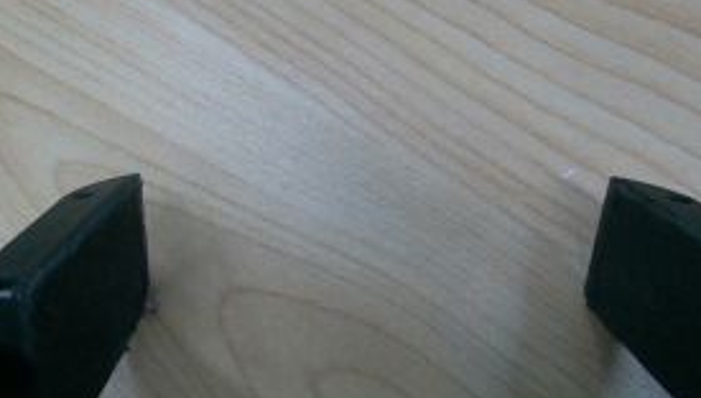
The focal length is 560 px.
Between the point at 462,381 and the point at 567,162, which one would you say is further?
the point at 567,162

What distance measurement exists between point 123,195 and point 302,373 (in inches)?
1.68

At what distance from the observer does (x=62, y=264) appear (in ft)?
0.208

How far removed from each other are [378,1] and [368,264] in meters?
0.067

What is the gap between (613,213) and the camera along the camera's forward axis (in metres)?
0.087

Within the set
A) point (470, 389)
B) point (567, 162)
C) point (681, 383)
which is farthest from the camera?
point (567, 162)

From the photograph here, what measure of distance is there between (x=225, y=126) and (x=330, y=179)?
2.6 centimetres

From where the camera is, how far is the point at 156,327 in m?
0.098

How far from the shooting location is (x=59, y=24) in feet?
0.415

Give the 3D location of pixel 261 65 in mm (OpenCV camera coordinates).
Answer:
(-20, -30, 124)

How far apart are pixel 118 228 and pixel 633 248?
7.4 cm

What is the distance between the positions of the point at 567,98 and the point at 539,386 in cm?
6.2

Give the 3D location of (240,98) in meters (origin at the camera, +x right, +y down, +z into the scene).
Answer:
(-0.024, -0.022, 0.120)

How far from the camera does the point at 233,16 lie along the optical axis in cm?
13.0

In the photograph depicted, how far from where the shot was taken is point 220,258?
10.4cm

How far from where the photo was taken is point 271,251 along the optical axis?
105 mm

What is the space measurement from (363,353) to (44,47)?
0.099m

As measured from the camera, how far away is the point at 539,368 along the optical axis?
98 millimetres

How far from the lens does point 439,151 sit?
4.59 inches

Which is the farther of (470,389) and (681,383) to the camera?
(470,389)

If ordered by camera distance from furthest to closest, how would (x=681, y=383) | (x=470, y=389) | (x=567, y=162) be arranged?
(x=567, y=162)
(x=470, y=389)
(x=681, y=383)

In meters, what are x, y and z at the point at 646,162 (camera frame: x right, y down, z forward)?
(0.061, -0.008, 0.118)

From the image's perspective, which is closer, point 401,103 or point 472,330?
point 472,330
